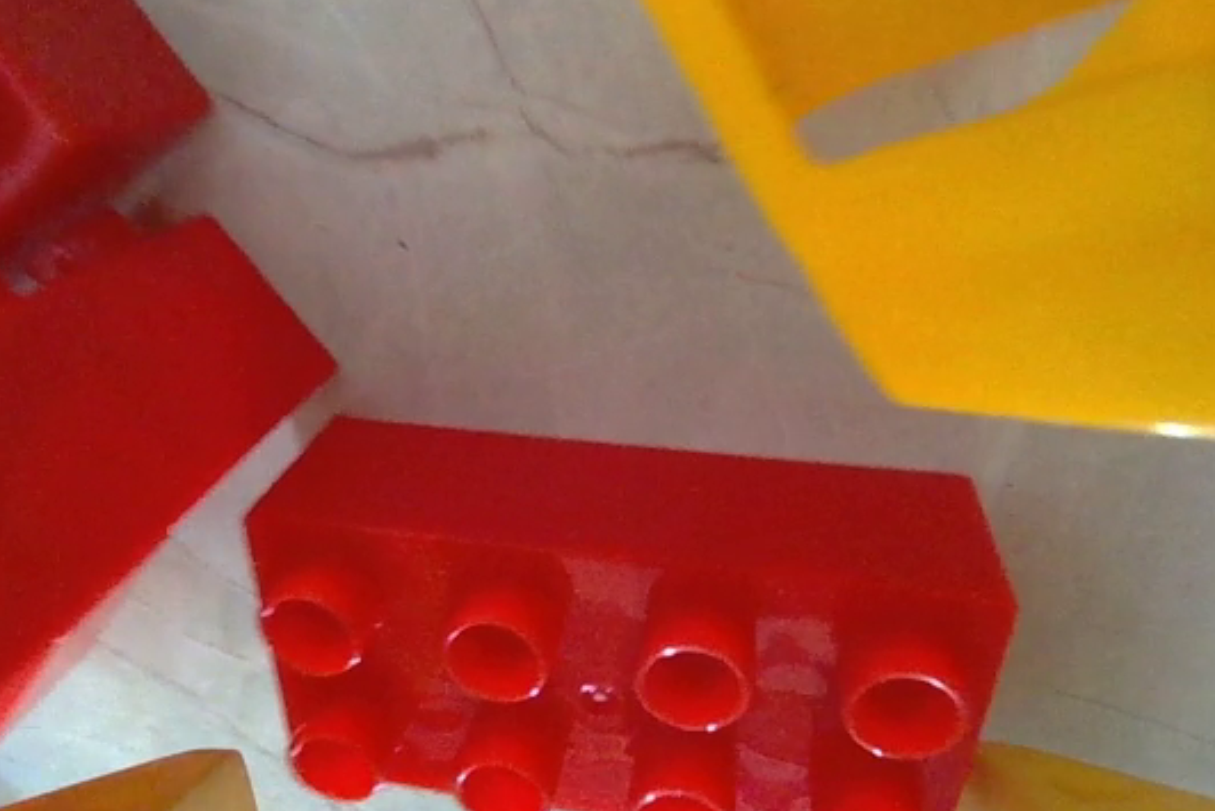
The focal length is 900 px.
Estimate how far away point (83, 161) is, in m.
0.067
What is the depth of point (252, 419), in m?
0.077
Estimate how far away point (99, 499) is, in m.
0.062
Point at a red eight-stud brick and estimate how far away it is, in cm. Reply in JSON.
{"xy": [624, 670], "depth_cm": 7.7}
